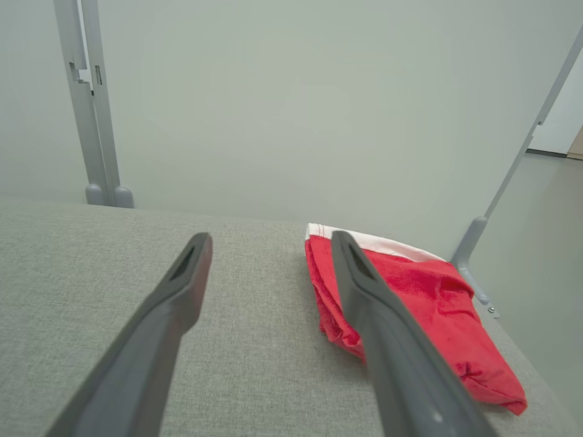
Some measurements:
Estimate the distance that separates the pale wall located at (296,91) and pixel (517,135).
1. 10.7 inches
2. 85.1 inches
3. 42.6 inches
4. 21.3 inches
4. 21.3 inches
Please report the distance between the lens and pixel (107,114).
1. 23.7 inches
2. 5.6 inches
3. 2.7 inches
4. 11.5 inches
1. 23.7 inches
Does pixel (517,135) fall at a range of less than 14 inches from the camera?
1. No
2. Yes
1. No
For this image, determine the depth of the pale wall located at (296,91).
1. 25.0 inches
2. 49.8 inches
1. 25.0 inches
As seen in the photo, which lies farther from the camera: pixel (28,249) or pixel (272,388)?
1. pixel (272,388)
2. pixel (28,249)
2. pixel (28,249)
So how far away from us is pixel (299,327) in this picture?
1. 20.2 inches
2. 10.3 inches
2. 10.3 inches
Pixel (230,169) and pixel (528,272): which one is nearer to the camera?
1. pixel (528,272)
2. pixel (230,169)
2. pixel (230,169)
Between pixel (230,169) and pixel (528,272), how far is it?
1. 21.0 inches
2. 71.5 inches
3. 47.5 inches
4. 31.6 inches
3. 47.5 inches
